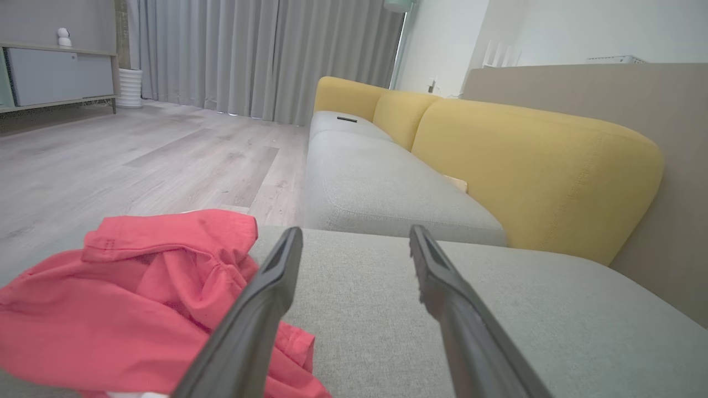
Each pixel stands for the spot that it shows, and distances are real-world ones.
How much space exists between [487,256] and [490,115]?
77.6 centimetres

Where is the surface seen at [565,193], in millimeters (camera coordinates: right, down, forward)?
(548, -48, 689)

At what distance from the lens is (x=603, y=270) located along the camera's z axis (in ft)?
1.89

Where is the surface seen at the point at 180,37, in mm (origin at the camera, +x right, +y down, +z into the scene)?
(-1987, -2000, 2995)

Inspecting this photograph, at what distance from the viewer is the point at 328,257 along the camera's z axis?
1.282 ft

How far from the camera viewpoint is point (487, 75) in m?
1.58

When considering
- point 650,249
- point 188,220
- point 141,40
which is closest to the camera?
point 188,220

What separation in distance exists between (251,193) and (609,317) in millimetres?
1388

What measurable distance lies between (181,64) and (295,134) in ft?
5.34

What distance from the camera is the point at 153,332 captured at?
0.17 meters

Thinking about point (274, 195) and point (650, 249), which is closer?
point (650, 249)

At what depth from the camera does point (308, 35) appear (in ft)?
10.46

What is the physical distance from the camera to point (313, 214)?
74.1cm

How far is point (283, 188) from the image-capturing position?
1.54m

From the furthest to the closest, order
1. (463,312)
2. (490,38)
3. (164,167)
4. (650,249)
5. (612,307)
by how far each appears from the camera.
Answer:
(490,38), (164,167), (650,249), (612,307), (463,312)

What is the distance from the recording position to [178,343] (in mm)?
169

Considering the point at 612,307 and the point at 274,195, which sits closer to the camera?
the point at 612,307

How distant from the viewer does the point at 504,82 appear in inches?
55.92

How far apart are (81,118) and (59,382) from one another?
277.1 cm

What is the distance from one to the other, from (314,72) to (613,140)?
10.984 ft

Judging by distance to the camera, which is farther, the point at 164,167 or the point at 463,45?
the point at 463,45

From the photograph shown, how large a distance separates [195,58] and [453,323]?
13.155ft

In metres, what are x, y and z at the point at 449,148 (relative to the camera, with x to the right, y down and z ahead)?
(0.446, -0.297, 1.268)
